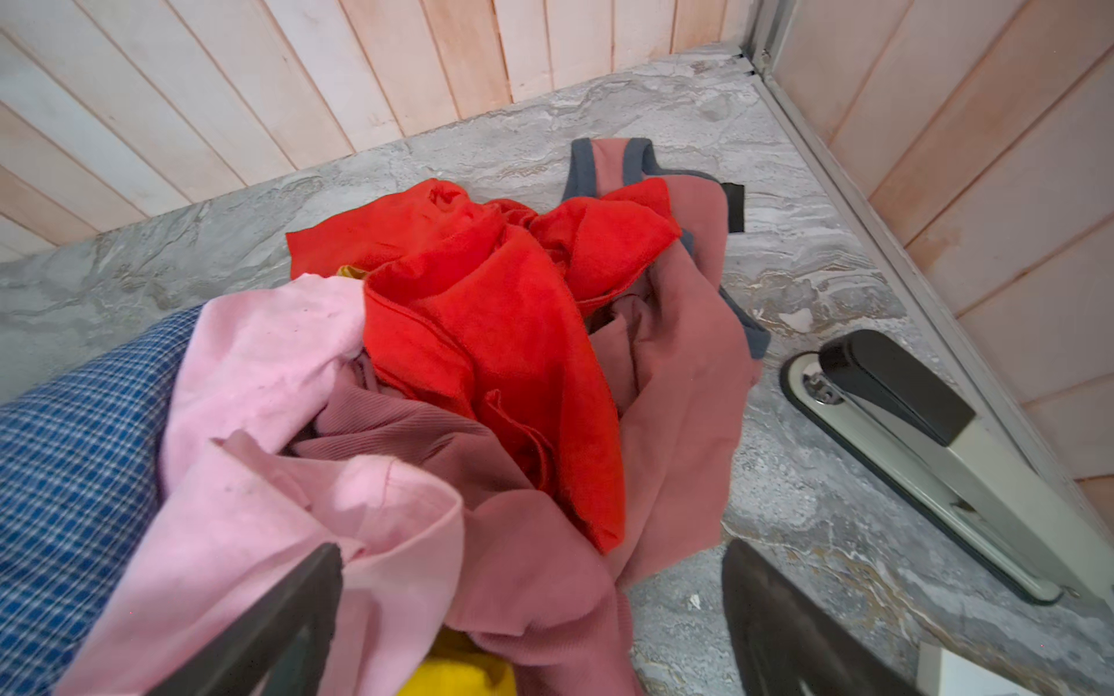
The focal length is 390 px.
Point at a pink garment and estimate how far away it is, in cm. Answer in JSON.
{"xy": [272, 341], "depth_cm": 23.4}
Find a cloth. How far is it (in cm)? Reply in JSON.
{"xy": [83, 426], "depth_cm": 19.7}
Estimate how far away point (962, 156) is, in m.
0.284
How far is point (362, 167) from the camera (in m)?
0.435
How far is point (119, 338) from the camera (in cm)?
39.6
